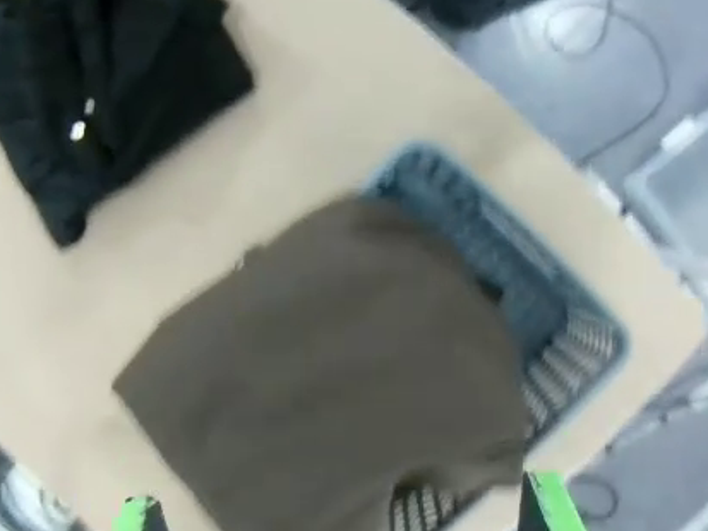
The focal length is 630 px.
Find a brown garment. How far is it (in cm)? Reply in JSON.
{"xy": [347, 369], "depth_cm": 34.4}
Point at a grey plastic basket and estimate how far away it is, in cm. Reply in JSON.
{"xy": [571, 343], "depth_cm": 50.9}
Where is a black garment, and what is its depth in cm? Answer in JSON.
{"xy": [95, 60], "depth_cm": 43.0}
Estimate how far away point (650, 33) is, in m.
1.280
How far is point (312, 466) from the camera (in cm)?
33.2
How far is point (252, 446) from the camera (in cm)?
34.4
